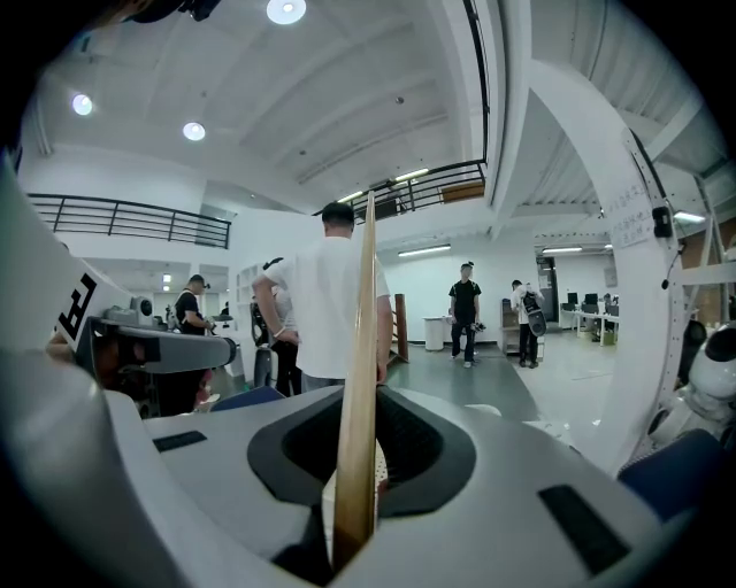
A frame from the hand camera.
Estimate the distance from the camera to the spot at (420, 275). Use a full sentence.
Relative to the camera, the spot at (420, 275) sits at a depth of 4.22 metres.

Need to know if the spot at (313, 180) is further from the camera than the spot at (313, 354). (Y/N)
Y

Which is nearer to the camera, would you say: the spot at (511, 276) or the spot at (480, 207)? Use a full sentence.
From the camera's viewpoint, the closer of the spot at (511, 276) and the spot at (480, 207) is the spot at (480, 207).

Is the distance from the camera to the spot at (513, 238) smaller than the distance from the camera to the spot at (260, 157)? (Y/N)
Y

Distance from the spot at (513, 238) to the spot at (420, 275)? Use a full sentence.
The straight-line distance between the spot at (420, 275) and the spot at (513, 238) is 2.45 metres.

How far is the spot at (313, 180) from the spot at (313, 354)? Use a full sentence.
A string stretched from the spot at (313, 180) to the spot at (313, 354) would measure 7.55 metres.

